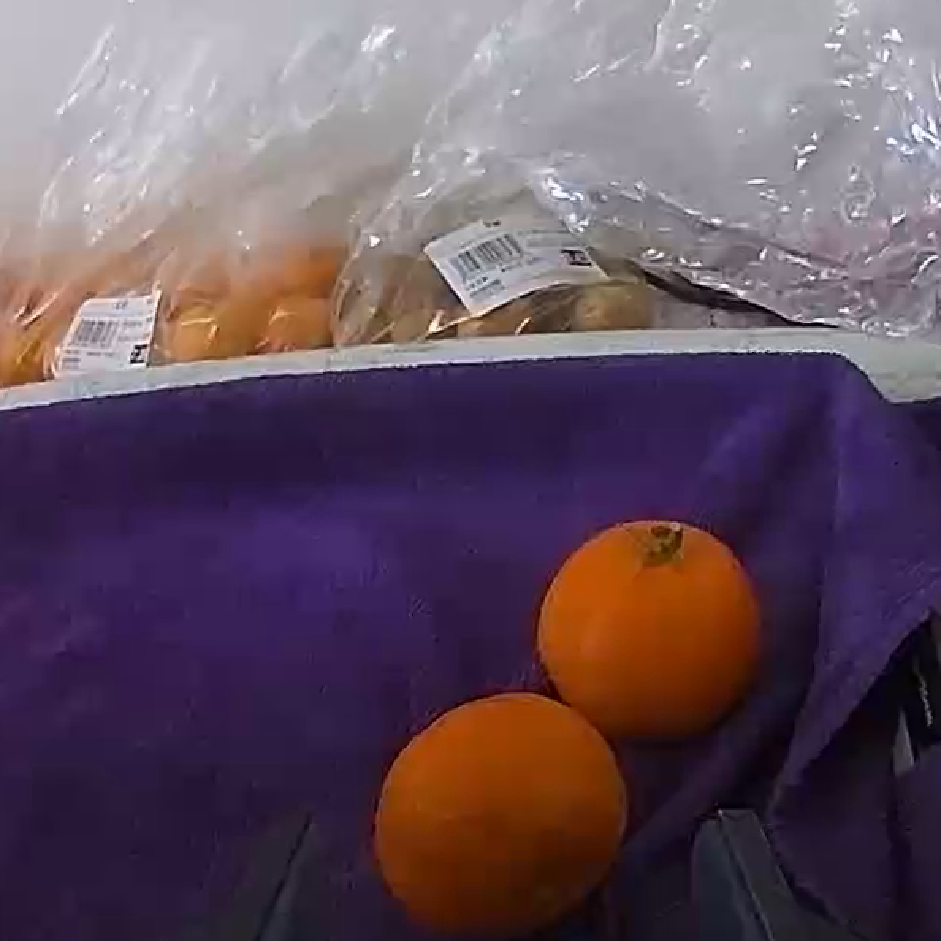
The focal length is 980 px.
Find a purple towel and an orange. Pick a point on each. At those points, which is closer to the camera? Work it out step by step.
Purple towel: pixel (119, 631), depth ≈ 23.6 cm
Orange: pixel (498, 824), depth ≈ 13.9 cm
Depths: 13.9 < 23.6
Closer to the camera: orange
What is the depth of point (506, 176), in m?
0.305
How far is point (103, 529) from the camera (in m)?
0.271
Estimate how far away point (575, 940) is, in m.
0.151
